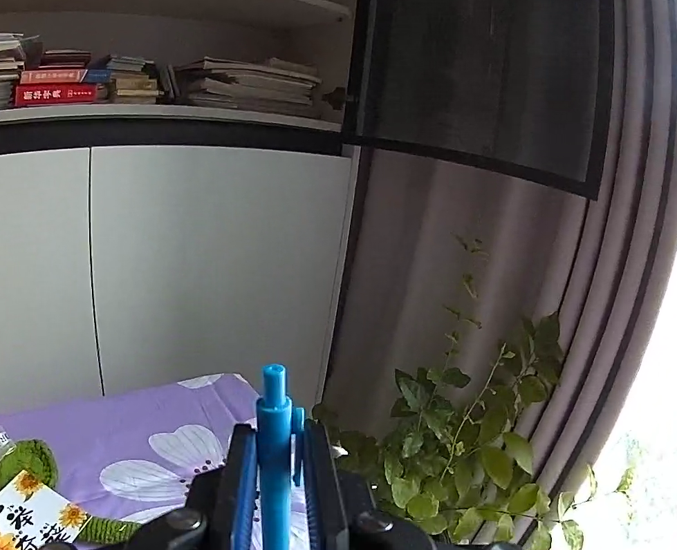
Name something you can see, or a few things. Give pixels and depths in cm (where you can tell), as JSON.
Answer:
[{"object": "blue pen", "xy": [274, 502]}, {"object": "leafy plant", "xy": [462, 468], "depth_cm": 63.1}]

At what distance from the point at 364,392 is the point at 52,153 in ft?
2.755

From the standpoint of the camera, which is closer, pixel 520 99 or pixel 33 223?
pixel 33 223

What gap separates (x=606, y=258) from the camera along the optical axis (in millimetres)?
572

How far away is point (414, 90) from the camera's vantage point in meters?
0.742

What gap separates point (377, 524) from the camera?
0.073 meters

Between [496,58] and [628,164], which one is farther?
[496,58]

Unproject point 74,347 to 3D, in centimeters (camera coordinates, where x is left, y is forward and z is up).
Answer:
(44.1, 60.5, -11.3)

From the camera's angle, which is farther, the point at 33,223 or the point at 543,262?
the point at 543,262

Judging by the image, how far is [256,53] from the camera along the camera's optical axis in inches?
37.98

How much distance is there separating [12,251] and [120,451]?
36.1 centimetres

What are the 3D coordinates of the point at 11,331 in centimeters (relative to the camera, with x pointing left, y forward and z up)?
(51.3, 52.1, -7.3)

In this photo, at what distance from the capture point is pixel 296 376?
97.7cm

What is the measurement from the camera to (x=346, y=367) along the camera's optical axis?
3.421 feet

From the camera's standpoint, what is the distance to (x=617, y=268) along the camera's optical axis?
0.564 metres

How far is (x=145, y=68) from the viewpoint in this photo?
71.0cm

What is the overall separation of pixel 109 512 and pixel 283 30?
106.4 centimetres

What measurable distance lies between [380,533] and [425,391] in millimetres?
593
